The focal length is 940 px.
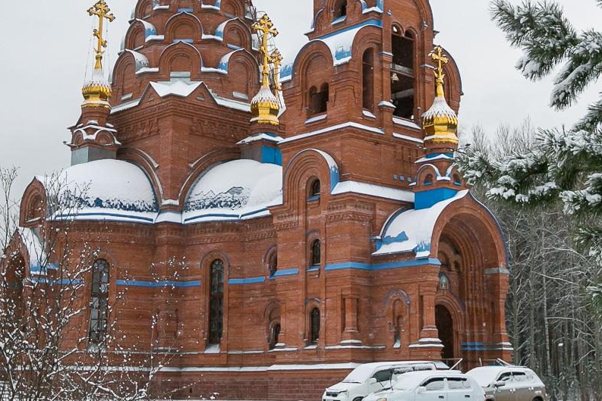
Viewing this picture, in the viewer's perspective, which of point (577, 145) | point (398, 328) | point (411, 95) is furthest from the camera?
point (411, 95)

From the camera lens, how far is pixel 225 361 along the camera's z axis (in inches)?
1148

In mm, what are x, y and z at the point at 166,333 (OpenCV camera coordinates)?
(-4183, 4117, 29785)

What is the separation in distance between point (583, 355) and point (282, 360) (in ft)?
52.7

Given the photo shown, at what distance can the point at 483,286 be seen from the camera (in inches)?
1098

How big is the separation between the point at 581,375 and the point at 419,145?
15.0 meters

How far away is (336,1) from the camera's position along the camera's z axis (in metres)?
29.3

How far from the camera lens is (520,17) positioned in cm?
542

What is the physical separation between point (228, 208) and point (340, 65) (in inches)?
233

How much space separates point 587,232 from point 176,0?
2996 centimetres

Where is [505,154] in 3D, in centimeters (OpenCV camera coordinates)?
(118, -27, 537)

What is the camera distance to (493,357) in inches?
1079

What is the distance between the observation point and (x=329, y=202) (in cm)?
2671

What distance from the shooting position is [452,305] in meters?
27.6

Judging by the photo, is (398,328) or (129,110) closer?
(398,328)

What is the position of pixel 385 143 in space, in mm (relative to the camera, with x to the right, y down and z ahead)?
(2501, -1707, 27743)

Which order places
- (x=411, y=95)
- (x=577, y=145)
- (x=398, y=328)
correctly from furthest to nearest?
1. (x=411, y=95)
2. (x=398, y=328)
3. (x=577, y=145)

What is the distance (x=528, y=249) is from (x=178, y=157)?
17243 mm

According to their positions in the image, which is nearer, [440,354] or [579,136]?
[579,136]

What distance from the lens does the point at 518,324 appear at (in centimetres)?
4155

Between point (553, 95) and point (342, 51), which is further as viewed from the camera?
point (342, 51)

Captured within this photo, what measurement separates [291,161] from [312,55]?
136 inches

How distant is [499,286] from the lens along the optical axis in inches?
1089
